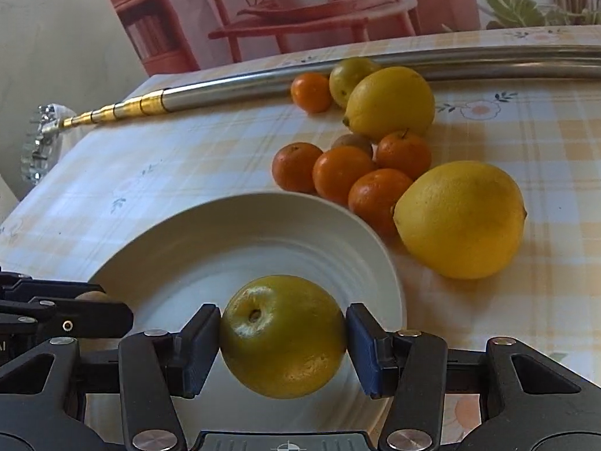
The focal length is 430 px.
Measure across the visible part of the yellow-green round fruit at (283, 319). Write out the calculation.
Real span ≈ 3.9 cm
Opposite edges: (283, 275), (283, 398)
Span in pixels = 398 - 275 = 123 px
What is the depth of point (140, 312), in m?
0.255
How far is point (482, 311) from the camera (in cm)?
18.3
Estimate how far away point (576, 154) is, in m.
0.230
